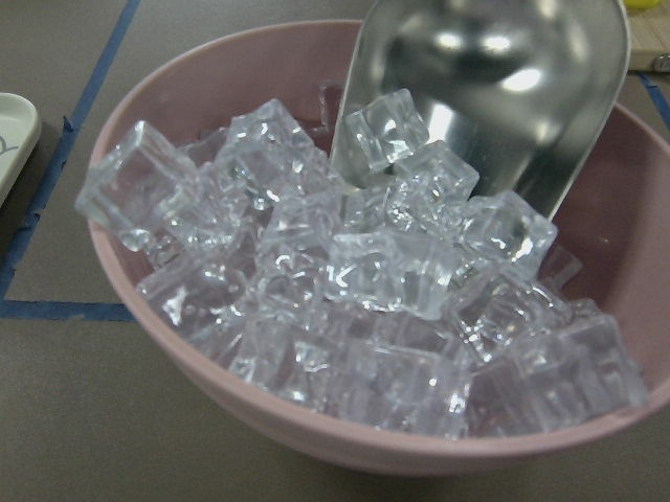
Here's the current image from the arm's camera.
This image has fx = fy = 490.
Operator: Which is at a greater distance from the camera, the spot at pixel 626,158 or the spot at pixel 472,442?
Robot: Comparing the spot at pixel 472,442 and the spot at pixel 626,158, the more distant object is the spot at pixel 626,158.
Operator: Between the spot at pixel 651,233 and the spot at pixel 472,442, how far is it?
Robot: The straight-line distance between the spot at pixel 472,442 and the spot at pixel 651,233 is 11.3 centimeters.
Operator: Depth of the spot at pixel 103,137 from the viewer?
Robot: The spot at pixel 103,137 sits 16.5 centimeters from the camera.
